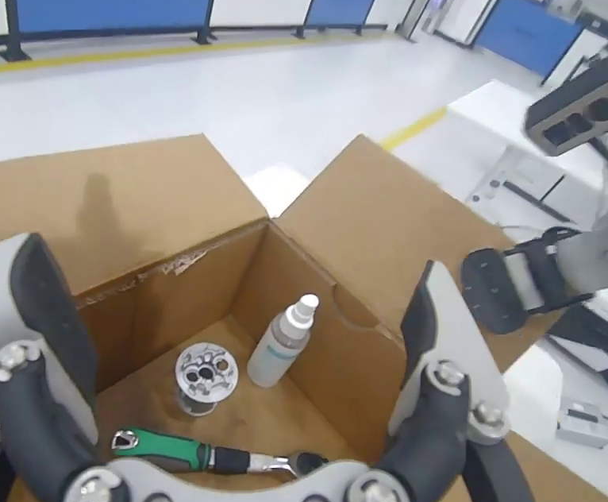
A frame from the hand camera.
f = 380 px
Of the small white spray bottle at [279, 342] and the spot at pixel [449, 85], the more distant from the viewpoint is the spot at pixel [449, 85].
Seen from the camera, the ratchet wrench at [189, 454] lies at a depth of 12.5 inches.
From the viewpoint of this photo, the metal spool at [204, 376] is 13.5 inches away.
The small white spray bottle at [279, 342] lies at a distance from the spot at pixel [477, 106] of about 60.4 inches.
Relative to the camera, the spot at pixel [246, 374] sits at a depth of 16.4 inches.
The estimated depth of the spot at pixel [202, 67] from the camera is 100.1 inches.
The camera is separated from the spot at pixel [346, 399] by 15.4 inches.
